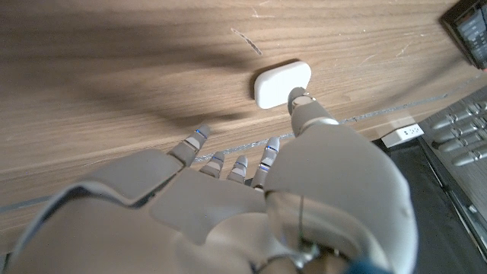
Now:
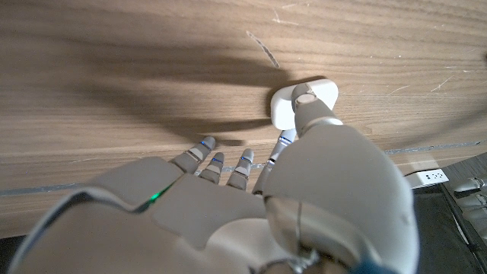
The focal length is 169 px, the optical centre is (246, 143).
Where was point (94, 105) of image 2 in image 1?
[102, 110]
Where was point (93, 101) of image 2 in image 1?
[101, 107]
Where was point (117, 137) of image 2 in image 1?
[124, 136]
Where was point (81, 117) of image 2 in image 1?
[91, 123]
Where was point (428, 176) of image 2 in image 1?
[405, 132]
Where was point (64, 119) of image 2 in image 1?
[75, 127]
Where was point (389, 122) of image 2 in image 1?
[364, 89]
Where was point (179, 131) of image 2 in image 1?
[179, 123]
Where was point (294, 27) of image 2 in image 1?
[270, 19]
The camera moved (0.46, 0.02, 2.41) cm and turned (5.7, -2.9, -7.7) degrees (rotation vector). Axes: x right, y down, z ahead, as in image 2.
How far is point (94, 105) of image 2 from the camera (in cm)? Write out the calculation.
Same point in image 1: (102, 110)
Lens distortion: small
Corrected for the turn = (102, 110) rotated by (-5.7, 2.9, 7.7) degrees = (123, 111)
Parallax in x = 123 - 94 = 29 px
Pixels from centre = 123 - 246 = -123 px
Depth = (focal length · move right - pixels from centre · move ahead) / parallax = (169 · 0.46 - (-123) · 2.41) / 29 = (77.74 - (-296.43)) / 29 = 374.17 / 29 = 12.9 cm
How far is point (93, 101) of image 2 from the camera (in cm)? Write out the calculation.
Same point in image 1: (101, 107)
Lens distortion: small
Corrected for the turn = (101, 107) rotated by (-5.7, 2.9, 7.7) degrees = (123, 108)
Parallax in x = 123 - 93 = 30 px
Pixels from centre = 123 - 246 = -123 px
Depth = (focal length · move right - pixels from centre · move ahead) / parallax = (169 · 0.46 - (-123) · 2.41) / 30 = (77.74 - (-296.43)) / 30 = 374.17 / 30 = 12.5 cm
